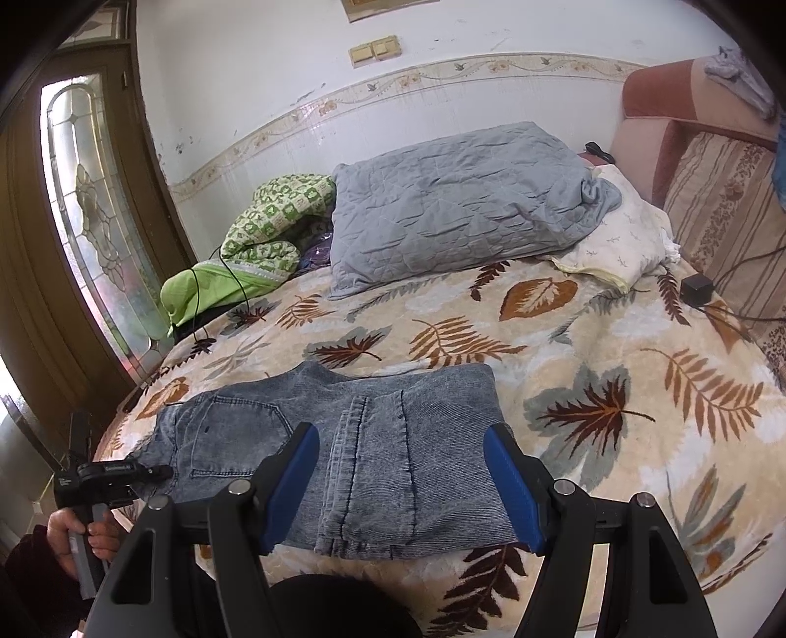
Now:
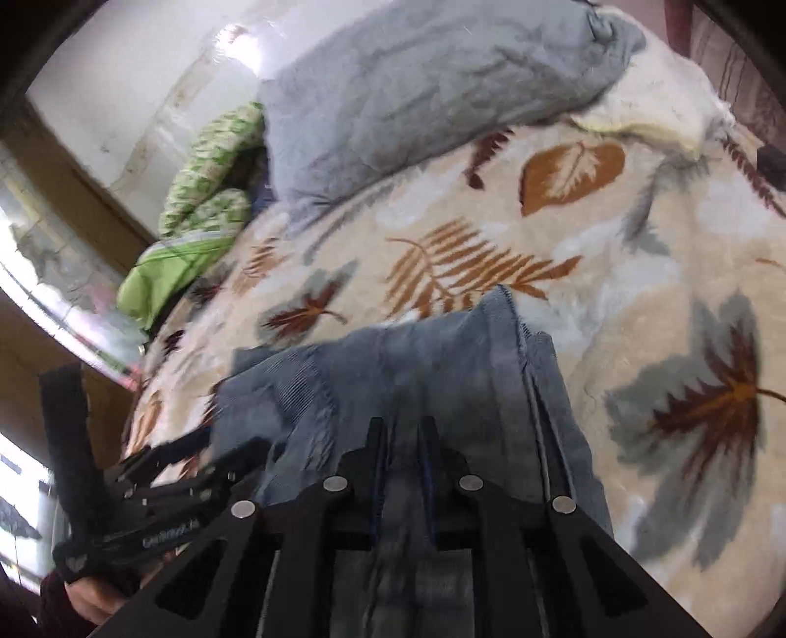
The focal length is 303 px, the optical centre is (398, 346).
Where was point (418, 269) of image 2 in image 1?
[431, 339]
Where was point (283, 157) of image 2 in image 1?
[346, 237]
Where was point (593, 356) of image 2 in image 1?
[520, 387]
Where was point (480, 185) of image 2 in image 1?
[478, 298]
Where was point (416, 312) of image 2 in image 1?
[429, 360]
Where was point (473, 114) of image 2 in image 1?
[487, 247]
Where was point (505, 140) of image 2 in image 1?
[502, 270]
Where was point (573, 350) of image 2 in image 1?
[510, 385]
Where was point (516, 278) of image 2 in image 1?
[487, 349]
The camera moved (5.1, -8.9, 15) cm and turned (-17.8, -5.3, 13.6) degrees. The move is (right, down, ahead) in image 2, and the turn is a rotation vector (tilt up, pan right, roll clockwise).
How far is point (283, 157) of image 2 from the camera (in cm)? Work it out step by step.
In image 1: (346, 237)
Lens distortion: too large to triangulate
Depth by eye ~ 40.2 cm
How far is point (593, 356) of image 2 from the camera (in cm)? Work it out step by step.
In image 1: (520, 387)
Lens distortion: too large to triangulate
Depth by eye ~ 13.7 cm
